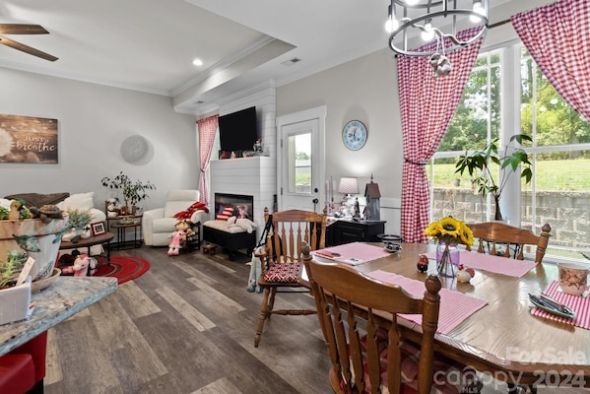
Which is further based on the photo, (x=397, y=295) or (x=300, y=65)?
(x=300, y=65)

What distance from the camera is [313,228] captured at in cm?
257

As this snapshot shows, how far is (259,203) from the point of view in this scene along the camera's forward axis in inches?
187

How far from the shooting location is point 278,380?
72.4 inches

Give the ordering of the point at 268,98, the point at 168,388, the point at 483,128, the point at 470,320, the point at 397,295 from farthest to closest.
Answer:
the point at 268,98 → the point at 483,128 → the point at 168,388 → the point at 470,320 → the point at 397,295

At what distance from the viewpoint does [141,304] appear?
2.95m

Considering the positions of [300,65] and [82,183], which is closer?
[300,65]

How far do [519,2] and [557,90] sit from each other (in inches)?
32.9

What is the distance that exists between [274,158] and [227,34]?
6.07 feet

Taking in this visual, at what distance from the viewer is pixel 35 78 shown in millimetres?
4740

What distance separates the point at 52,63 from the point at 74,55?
2.06 ft

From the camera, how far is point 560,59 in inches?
87.4

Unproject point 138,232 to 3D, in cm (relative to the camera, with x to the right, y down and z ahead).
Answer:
(-297, 68, 564)

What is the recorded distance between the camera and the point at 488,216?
2854mm

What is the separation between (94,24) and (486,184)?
4.44 metres

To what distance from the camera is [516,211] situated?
2633 mm

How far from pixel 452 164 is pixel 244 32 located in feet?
9.25

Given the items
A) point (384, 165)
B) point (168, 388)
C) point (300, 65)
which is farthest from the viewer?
point (300, 65)

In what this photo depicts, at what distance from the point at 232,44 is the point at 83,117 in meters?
3.19

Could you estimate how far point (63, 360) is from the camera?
81.4 inches

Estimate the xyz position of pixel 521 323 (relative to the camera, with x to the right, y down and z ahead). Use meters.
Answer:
(0.76, 0.42, 1.01)

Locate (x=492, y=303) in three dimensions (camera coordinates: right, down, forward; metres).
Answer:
(0.77, 0.41, 1.17)

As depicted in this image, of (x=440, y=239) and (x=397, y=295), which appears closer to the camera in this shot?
(x=397, y=295)
